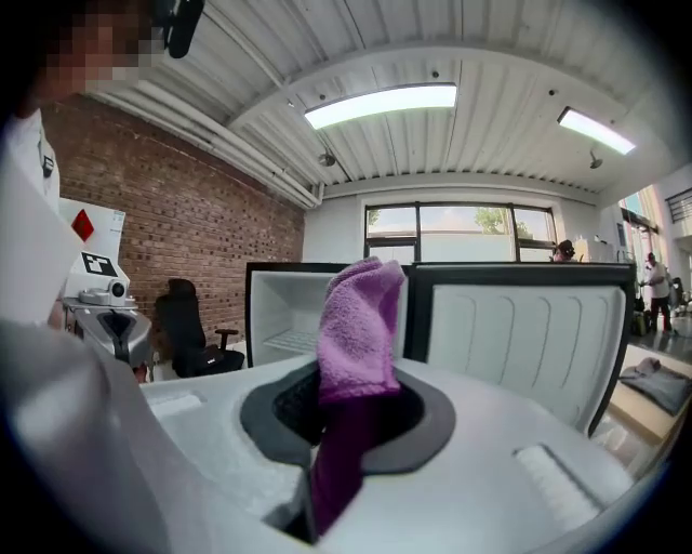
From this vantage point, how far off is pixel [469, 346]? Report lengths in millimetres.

192

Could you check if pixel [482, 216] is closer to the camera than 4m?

Yes.

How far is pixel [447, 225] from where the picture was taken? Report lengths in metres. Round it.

2.36

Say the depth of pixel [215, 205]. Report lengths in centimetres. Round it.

135

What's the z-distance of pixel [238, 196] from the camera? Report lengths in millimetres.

1587

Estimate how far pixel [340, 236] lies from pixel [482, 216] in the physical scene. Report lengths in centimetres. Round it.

240

